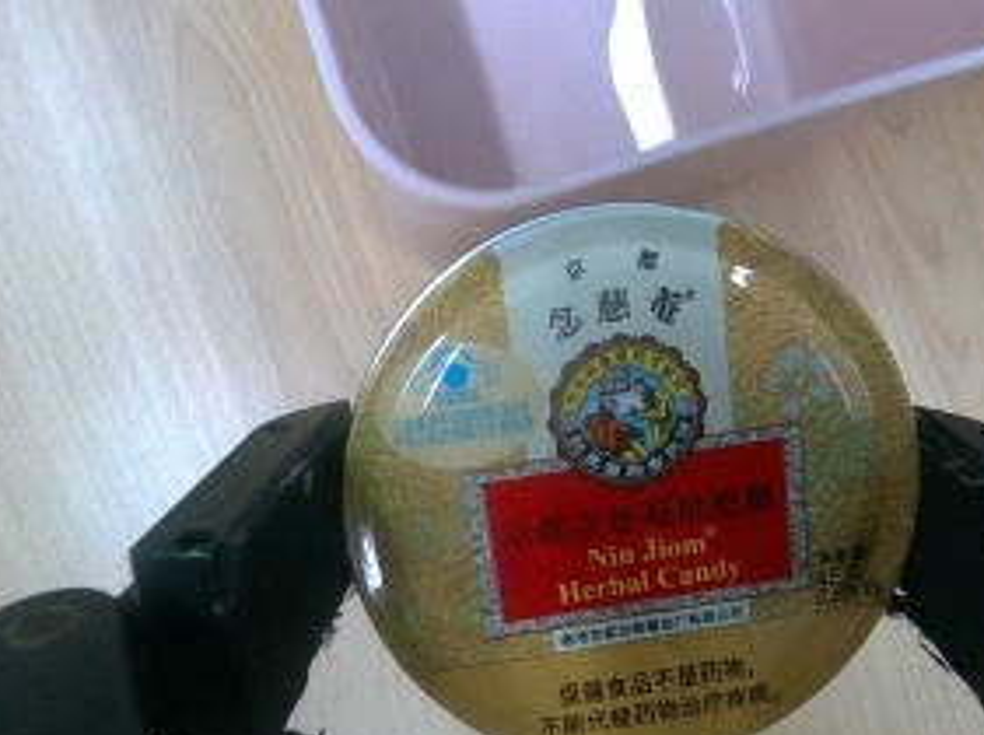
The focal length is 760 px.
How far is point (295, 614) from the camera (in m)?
0.078
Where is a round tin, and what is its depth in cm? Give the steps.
Location: (632, 460)
Opposite edges: (348, 486), (915, 486)
Apparent span = 915 - 348 = 567 px
Actual span ≈ 6.3 cm
Distance = focal length · actual span / apparent span = 760 · 6.3 / 567 = 8.4 cm
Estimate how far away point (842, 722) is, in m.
0.291
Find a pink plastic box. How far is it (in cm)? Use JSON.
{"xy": [527, 106], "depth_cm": 24.9}
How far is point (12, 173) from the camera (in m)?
0.228
